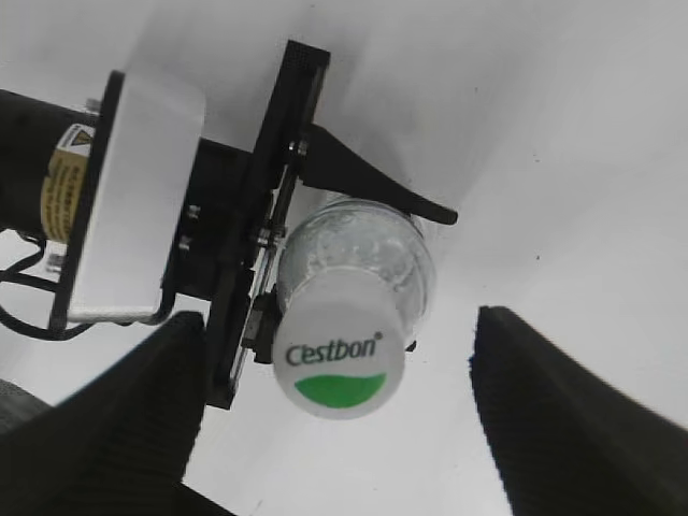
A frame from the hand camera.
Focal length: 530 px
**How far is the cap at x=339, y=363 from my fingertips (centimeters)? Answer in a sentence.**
Measured from the fingertips, the cap at x=339, y=363 is 0.3 centimeters away.

